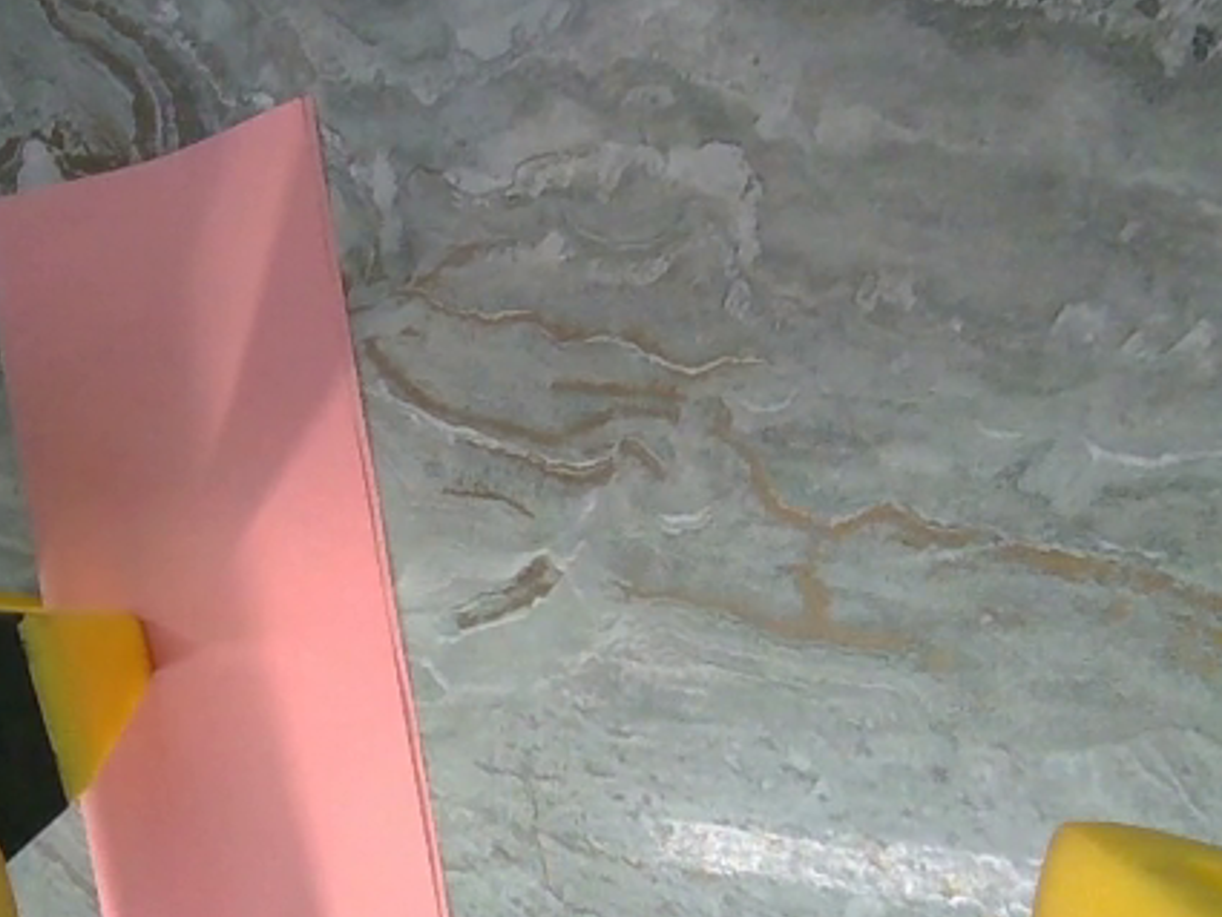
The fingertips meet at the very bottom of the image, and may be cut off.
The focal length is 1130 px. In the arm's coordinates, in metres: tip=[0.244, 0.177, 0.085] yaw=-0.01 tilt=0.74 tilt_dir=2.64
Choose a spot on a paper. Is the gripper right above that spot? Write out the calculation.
Paper: at (171, 300)
Where the gripper would land: (862, 676)
Error right in the image ≈ -0.141 m
Error up in the image ≈ 0.054 m
Image right, in the arm's axes = (cos(yaw), sin(yaw)) = (cos(-0.01), sin(-0.01)) = (1.000, -0.010)
Image up, in the arm's axes = (-sin(yaw), cos(yaw)) = (0.010, 1.000)
Move = error right * image right + error up * image up = -0.141 * (1.000, -0.010) + 0.054 * (0.010, 1.000) = (-0.140, 0.055) m
Target = tip + move = (0.244, 0.177) + (-0.140, 0.055) = (0.104, 0.232) m
Distance to move = sqrt((-0.140)^2 + 0.055^2) = 0.150 m
Lined up (within 0.02 m)? 0.150 >= 0.02, so no
